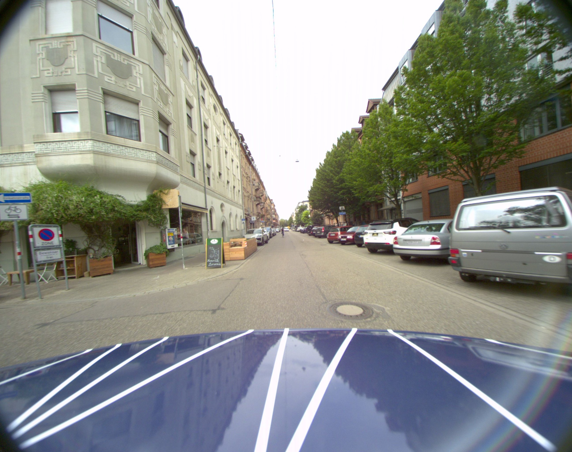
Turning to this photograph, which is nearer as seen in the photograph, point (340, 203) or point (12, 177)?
point (12, 177)

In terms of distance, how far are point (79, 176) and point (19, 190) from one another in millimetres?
3062

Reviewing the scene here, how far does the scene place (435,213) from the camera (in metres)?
18.4

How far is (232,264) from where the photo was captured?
377 inches

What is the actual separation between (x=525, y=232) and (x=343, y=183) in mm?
23040

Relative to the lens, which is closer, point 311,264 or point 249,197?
point 311,264

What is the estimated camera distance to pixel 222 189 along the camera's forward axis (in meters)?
21.1

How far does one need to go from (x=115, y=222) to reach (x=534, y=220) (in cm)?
1232

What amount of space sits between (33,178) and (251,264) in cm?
930

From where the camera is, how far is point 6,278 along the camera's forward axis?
24.1 feet

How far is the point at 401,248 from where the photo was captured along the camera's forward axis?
689cm

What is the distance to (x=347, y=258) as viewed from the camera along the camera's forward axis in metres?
9.86

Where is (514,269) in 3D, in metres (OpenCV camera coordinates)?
(4.06, 0.74, 3.59)

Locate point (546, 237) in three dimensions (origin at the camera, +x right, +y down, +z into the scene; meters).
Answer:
(4.31, 0.15, 3.33)

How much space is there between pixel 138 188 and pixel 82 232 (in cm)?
260

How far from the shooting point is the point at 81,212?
704cm

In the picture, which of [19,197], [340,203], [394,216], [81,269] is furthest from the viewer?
[340,203]

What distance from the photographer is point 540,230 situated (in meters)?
3.76

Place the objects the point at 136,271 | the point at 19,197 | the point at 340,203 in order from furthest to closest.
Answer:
the point at 340,203 > the point at 136,271 > the point at 19,197

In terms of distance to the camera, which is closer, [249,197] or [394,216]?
[394,216]

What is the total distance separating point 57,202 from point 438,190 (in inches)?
942

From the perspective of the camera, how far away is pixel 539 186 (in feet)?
35.4

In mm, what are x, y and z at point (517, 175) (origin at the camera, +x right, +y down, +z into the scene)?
(13415, -3084, 11698)
